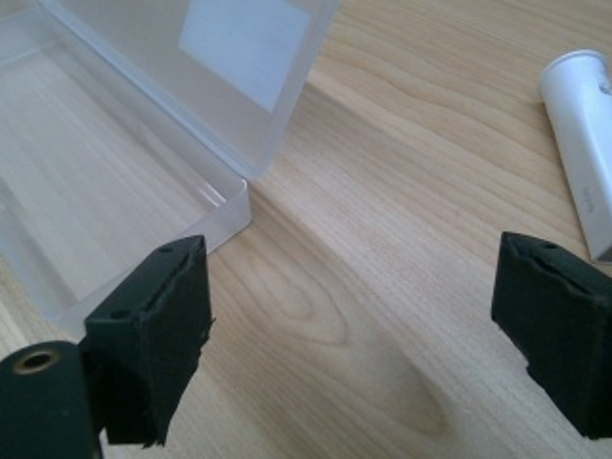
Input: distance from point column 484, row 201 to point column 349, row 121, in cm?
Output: My estimate is 6.7 cm.
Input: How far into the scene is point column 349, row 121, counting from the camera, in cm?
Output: 18.4 cm from the camera.
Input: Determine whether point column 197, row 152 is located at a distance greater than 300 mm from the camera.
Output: nope
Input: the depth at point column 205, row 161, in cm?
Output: Point column 205, row 161 sits about 17.3 cm away.
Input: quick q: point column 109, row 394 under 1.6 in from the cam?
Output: nope
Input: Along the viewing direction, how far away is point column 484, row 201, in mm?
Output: I'd estimate 157 mm.
